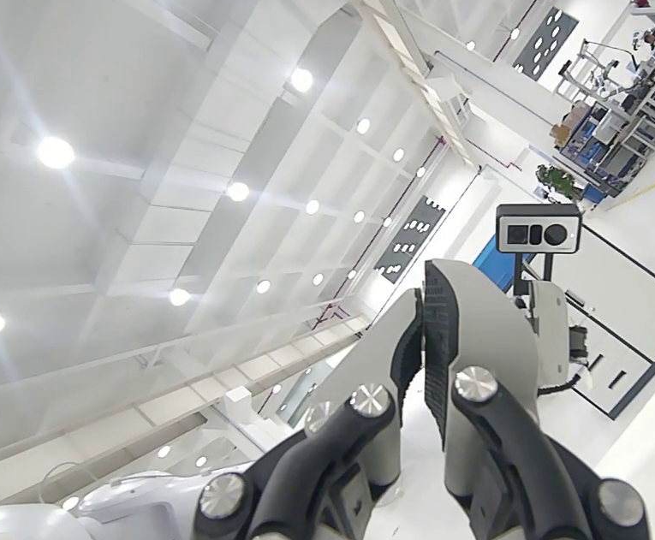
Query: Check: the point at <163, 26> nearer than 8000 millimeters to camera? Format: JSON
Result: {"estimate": true}
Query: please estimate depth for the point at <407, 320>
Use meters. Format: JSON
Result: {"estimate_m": 0.116}
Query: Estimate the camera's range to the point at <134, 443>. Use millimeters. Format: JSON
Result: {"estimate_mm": 4918}
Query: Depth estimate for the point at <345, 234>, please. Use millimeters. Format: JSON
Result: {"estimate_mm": 6497}
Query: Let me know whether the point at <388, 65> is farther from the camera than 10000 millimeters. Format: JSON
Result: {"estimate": false}
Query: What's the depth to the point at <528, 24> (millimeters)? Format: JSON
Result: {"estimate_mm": 6288}
